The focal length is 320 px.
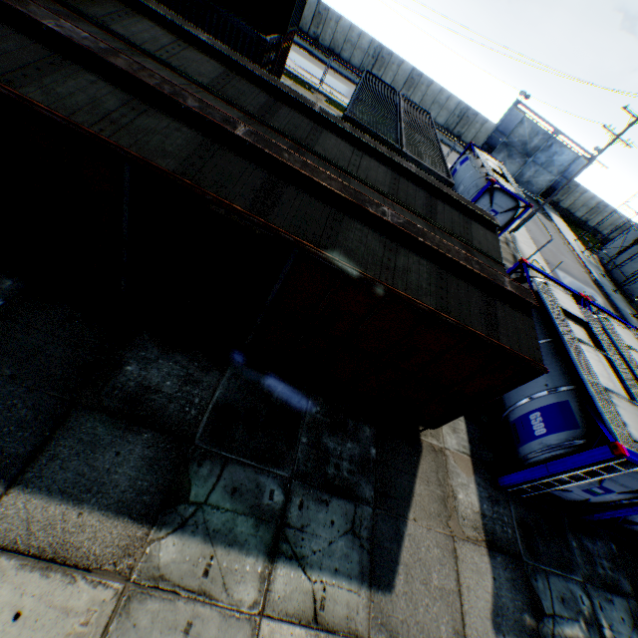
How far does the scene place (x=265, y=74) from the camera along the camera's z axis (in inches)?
308

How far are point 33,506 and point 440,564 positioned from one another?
7133mm

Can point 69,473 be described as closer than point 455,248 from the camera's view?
Yes

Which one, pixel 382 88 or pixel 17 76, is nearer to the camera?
pixel 17 76

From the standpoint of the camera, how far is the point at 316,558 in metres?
5.55

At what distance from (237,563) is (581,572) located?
8.69 meters

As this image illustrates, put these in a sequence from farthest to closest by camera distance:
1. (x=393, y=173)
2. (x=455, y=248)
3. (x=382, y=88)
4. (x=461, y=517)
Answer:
(x=382, y=88), (x=393, y=173), (x=461, y=517), (x=455, y=248)

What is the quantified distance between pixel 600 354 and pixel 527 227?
23.8m

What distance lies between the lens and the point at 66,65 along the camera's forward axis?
15.1 ft

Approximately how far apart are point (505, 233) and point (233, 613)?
85.7ft

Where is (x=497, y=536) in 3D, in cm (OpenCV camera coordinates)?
(419, 510, 747)

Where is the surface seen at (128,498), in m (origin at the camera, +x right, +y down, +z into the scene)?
(-2.94, 2.77, 4.91)

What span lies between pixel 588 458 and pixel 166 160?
31.6ft

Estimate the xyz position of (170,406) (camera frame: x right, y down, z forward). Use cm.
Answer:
(-278, 164, 599)

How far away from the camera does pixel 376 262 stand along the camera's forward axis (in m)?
5.36

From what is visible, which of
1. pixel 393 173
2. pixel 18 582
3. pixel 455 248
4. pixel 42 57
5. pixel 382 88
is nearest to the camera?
pixel 18 582

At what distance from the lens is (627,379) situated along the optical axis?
8875mm

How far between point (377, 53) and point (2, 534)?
42.3 m

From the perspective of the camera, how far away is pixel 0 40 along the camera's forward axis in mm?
4324

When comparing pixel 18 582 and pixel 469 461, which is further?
pixel 469 461

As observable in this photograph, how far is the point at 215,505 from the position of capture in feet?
17.6

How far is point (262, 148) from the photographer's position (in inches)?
211

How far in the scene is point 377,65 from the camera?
33.1m
